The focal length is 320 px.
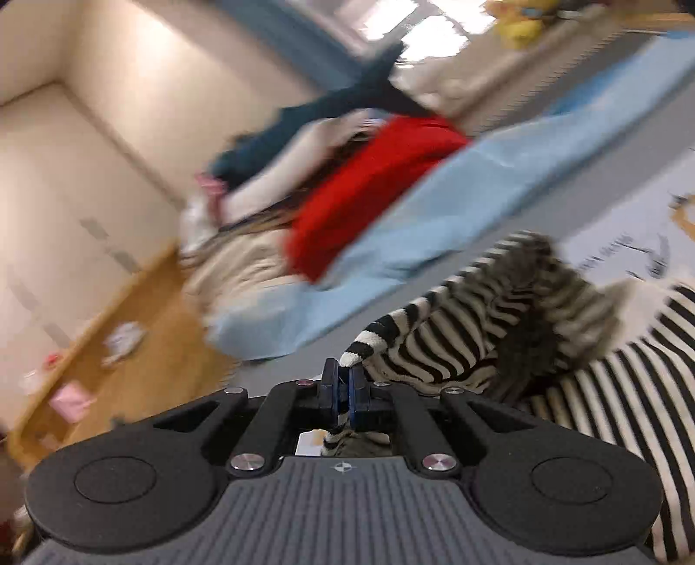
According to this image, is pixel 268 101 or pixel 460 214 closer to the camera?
pixel 460 214

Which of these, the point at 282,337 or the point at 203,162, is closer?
the point at 282,337

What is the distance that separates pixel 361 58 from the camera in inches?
57.60

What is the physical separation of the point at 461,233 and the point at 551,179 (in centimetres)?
20.9

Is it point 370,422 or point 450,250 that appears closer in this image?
point 370,422

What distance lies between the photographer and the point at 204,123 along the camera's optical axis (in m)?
1.28

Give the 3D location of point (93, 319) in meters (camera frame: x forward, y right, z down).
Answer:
(1.022, -1.026, 0.107)

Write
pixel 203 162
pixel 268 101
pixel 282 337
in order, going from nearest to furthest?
pixel 282 337, pixel 268 101, pixel 203 162

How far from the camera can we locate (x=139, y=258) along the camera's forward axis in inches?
52.54

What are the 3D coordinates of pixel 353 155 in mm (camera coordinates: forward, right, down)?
(781, 18, -350)

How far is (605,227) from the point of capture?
310 mm

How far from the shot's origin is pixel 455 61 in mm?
956

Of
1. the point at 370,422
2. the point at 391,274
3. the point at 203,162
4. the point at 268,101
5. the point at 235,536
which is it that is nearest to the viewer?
the point at 235,536

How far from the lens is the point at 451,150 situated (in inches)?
25.23

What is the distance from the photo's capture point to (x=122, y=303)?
1.11m

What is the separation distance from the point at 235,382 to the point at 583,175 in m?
1.22

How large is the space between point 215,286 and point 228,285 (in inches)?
3.45

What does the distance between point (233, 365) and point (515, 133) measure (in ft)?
4.08

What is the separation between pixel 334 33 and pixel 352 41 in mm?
117

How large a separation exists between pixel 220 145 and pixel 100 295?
2.912 ft

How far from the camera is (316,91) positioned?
1.45 m

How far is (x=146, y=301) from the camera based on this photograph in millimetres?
1177

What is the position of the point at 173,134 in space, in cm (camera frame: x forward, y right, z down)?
(134.2, -88.1, -80.8)
